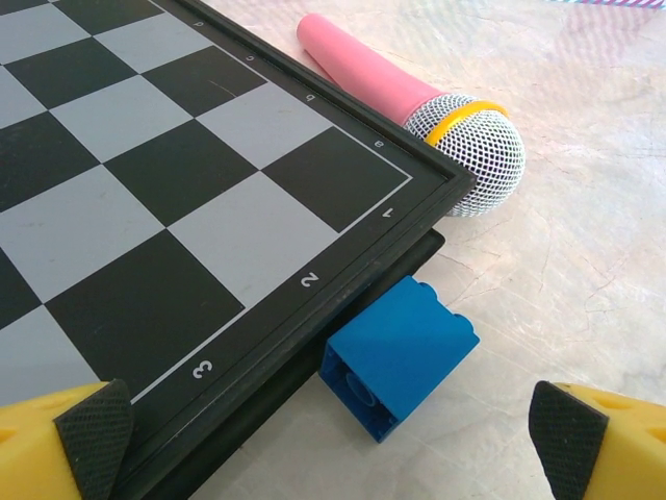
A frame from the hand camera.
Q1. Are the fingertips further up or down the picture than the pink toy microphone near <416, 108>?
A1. Down.

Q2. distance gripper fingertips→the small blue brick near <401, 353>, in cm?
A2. About 4 centimetres.

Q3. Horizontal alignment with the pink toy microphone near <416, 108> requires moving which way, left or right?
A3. Right.

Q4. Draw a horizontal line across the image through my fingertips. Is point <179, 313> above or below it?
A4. Above.

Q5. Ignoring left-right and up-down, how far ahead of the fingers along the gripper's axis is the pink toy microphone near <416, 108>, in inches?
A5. About 5 inches.

